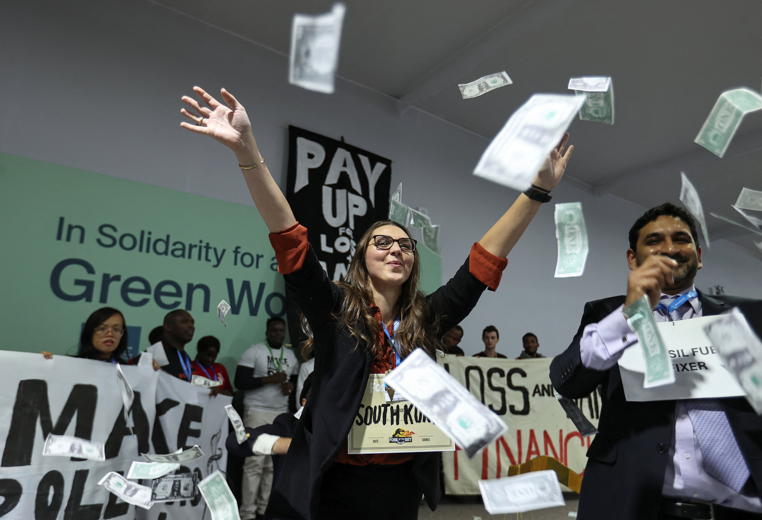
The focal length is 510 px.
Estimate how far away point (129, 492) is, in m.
2.21
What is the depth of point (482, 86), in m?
1.84
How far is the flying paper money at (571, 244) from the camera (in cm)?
143.5
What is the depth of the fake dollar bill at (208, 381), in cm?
342.0
